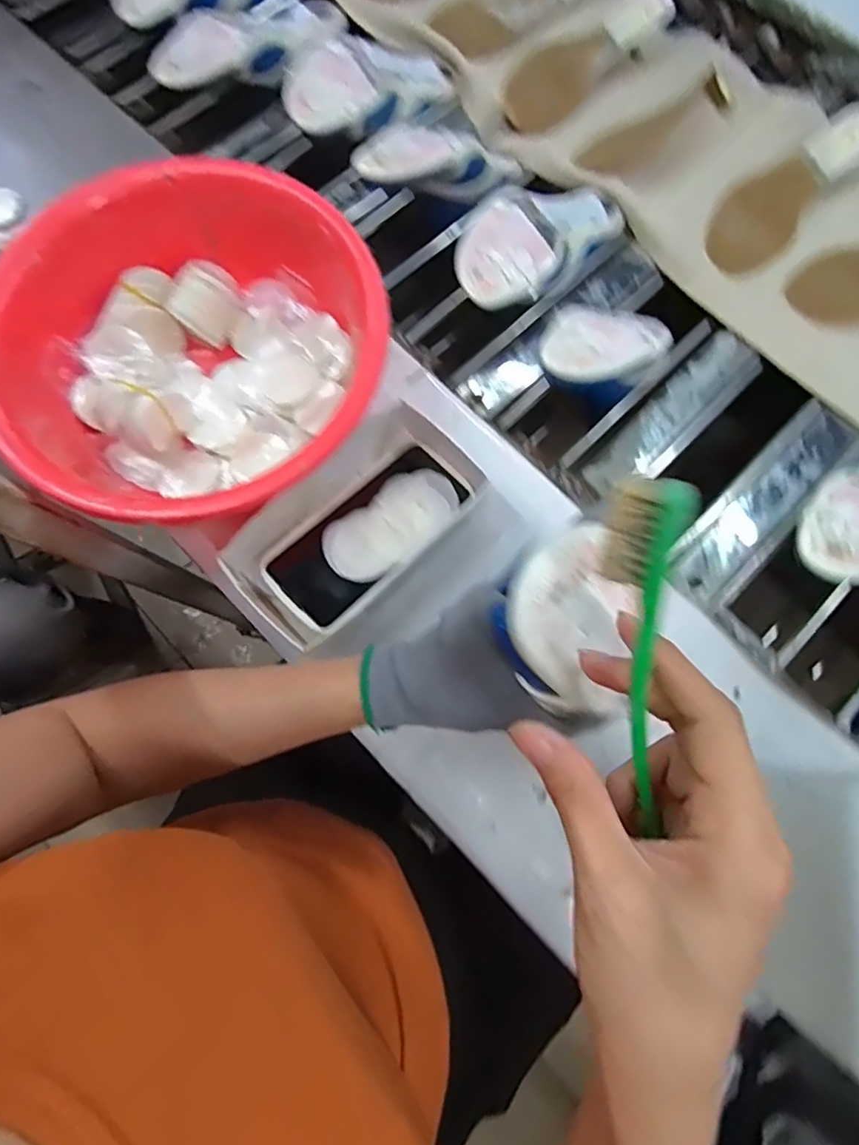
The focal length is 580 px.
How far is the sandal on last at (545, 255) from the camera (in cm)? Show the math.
Edge pixels: (461, 287), (597, 194)
Physical span ≈ 16.2 cm
Span in pixels = √((597 − 461)² + (287 − 194)²) = 165 px
Depth = focal length × physical span ÷ span in pixels = 580 × 16.2 ÷ 165 = 56.9 cm
